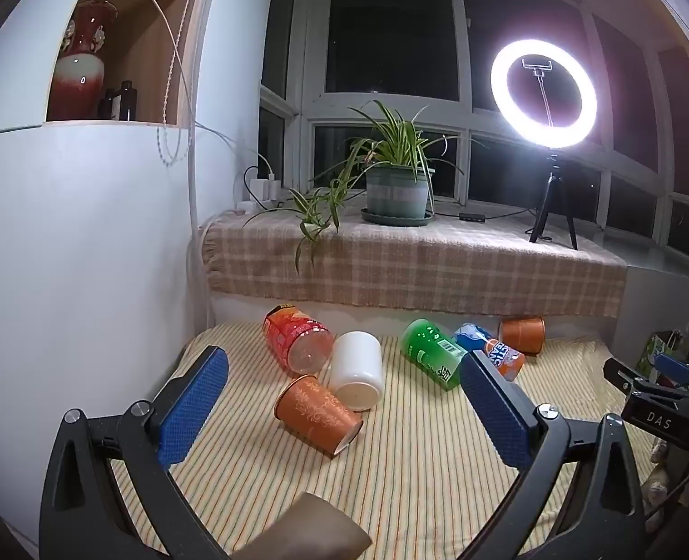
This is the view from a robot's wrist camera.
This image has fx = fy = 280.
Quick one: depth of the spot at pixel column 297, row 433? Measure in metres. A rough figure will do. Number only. 0.31
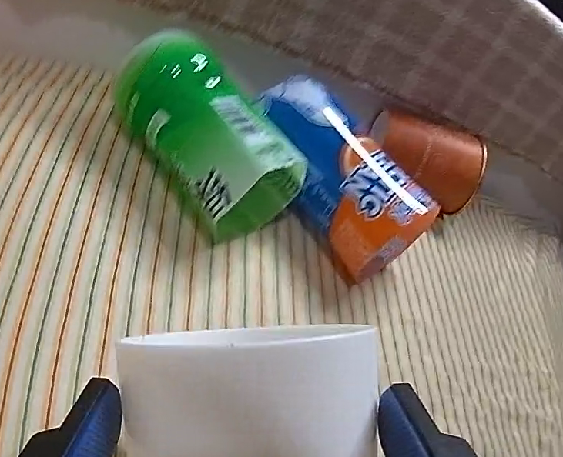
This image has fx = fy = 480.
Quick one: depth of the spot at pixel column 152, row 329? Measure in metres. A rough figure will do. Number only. 0.20
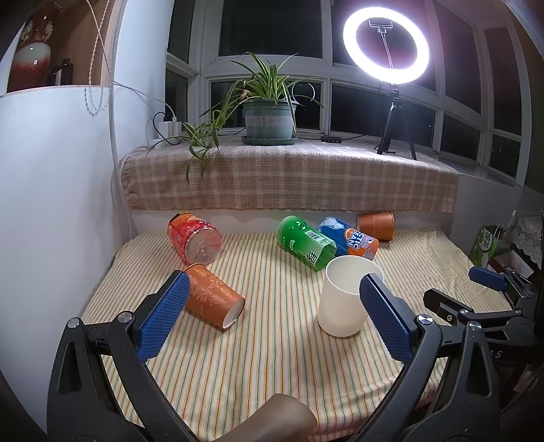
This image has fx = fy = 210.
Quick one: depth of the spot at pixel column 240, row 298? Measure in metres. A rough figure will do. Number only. 0.26
